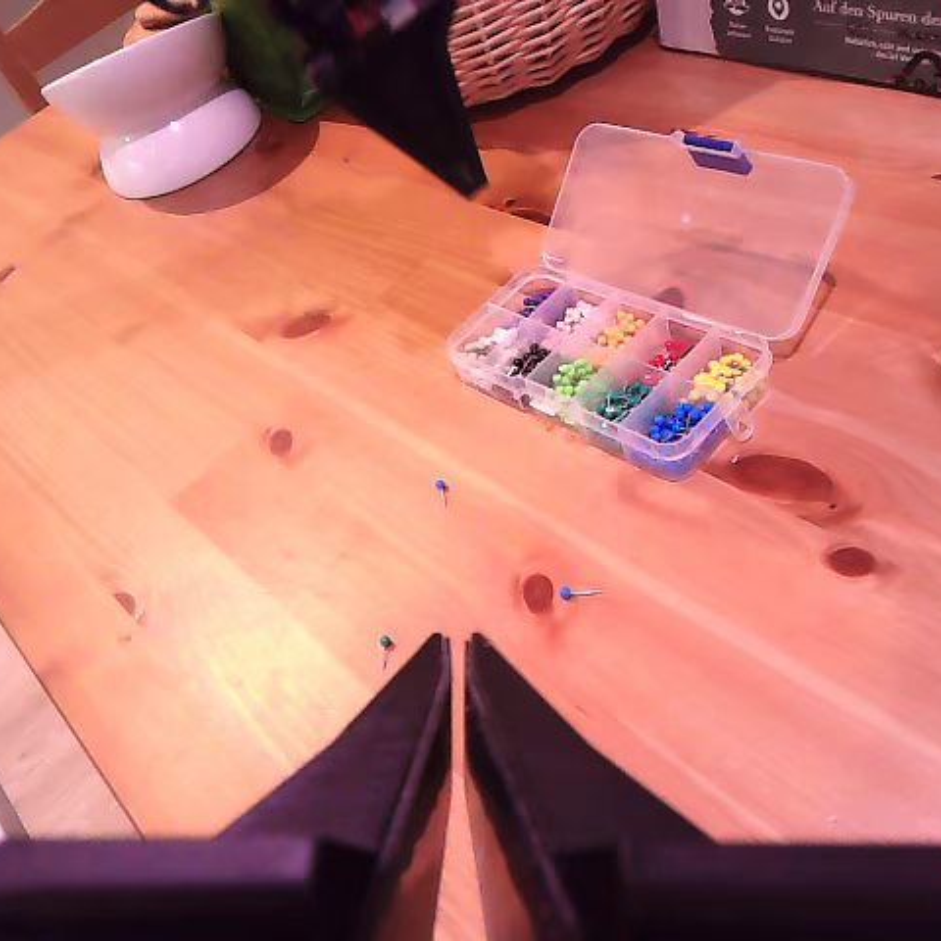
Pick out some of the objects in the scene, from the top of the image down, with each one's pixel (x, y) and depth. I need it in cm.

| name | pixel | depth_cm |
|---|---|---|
| wicker basket | [498, 48] | 51.0 |
| white ceramic bowl | [161, 108] | 59.0 |
| clear plastic compartment box | [653, 312] | 37.4 |

